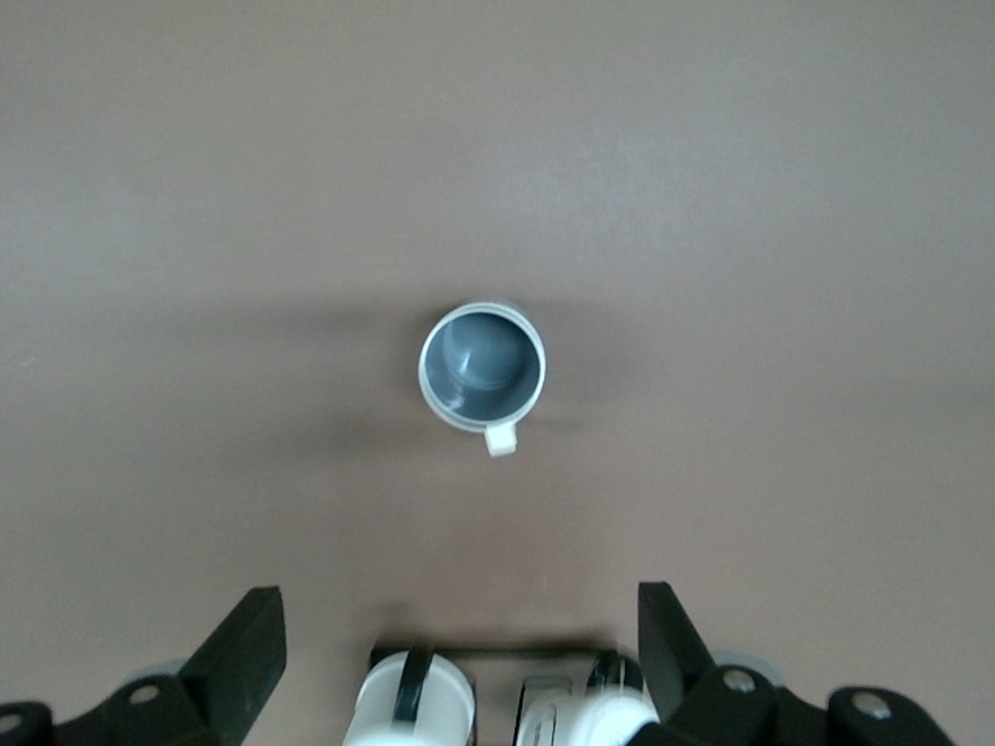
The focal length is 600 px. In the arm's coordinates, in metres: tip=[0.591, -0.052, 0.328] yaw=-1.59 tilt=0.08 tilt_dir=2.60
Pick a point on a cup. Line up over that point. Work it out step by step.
Cup: at (482, 364)
Spot straight below the gripper: (500, 373)
Error right in the picture ≈ -0.014 m
Error up in the picture ≈ 0.008 m
Picture right, in the arm's axes = (cos(yaw), sin(yaw)) = (cos(-1.59), sin(-1.59)) = (-0.019, -1.000)
Picture up, in the arm's axes = (-sin(yaw), cos(yaw)) = (1.000, -0.019)
Move = error right * picture right + error up * picture up = -0.014 * (-0.019, -1.000) + 0.008 * (1.000, -0.019) = (0.008, 0.014) m
New position = tip + move = (0.591, -0.052) + (0.008, 0.014) = (0.599, -0.038) m
Length of the move = sqrt(0.008^2 + 0.014^2) = 0.016 m
Lined up before moving (within 0.02 m)? 0.016 < 0.02, so yes
